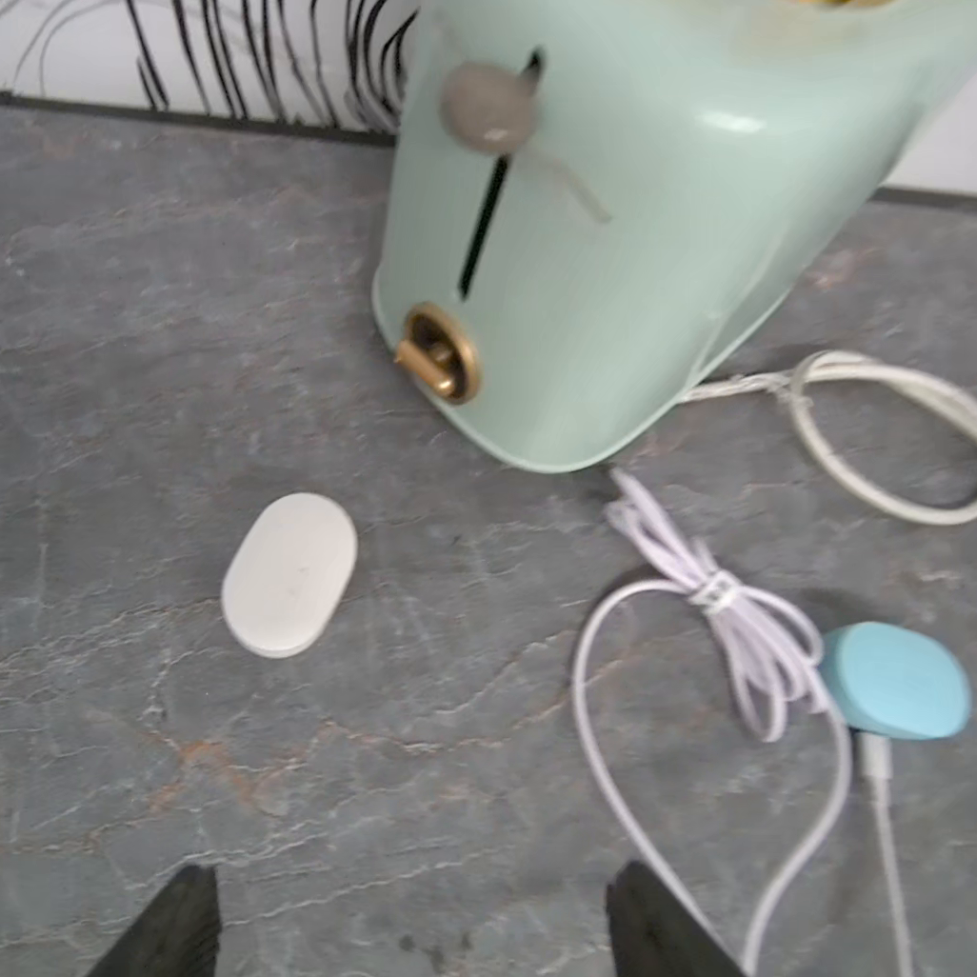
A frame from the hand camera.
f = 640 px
1. How wide does the hand have to open to take the white case near x=289, y=574?
(1) 1.9 centimetres
(2) 4.2 centimetres
(3) 9.0 centimetres
(4) 0.9 centimetres
2
2. What is the depth value of the white case near x=289, y=574?
(1) 23.6 centimetres
(2) 45.3 centimetres
1
3. What is the true length of the white case near x=289, y=574, not its size in pixels?
(1) 10.1 centimetres
(2) 3.6 centimetres
(3) 6.1 centimetres
3
4. How far is the toaster near x=640, y=242 from where the picture was taken?
(1) 17.1 centimetres
(2) 9.5 centimetres
(3) 30.6 centimetres
1
